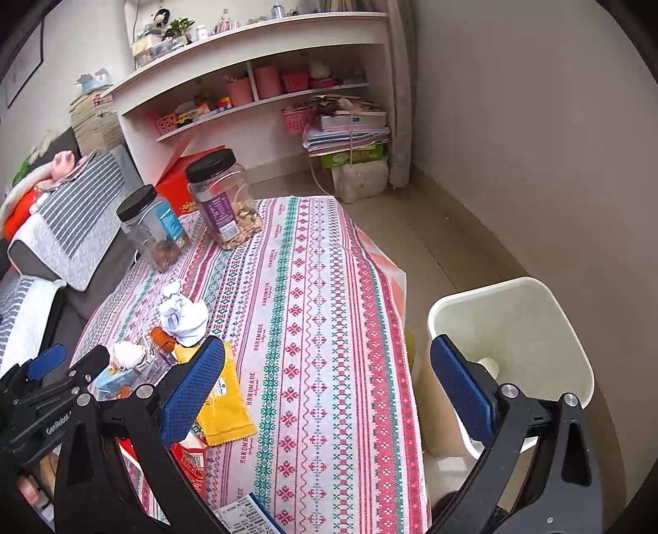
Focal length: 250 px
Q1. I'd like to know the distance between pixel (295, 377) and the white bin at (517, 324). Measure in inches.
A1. roughly 14.7 inches

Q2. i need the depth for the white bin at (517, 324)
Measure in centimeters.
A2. roughly 34.0 centimeters

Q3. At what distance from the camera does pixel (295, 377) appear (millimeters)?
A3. roughly 266 millimeters

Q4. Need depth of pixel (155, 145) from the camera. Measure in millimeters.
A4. roughly 813 millimeters

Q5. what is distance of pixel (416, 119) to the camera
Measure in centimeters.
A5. roughly 85.3 centimeters

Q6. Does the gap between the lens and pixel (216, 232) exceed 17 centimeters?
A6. yes

